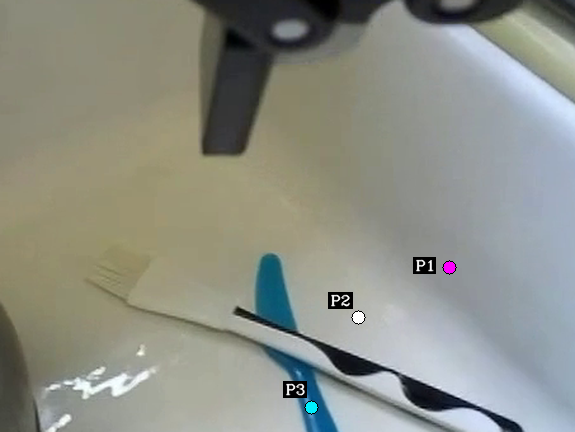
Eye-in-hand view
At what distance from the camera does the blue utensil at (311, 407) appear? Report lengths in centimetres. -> 50.5 centimetres.
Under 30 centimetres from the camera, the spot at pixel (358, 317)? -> No.
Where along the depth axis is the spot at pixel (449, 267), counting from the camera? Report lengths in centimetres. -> 53.4 centimetres.
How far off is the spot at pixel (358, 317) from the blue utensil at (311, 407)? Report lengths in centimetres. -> 6.5 centimetres.
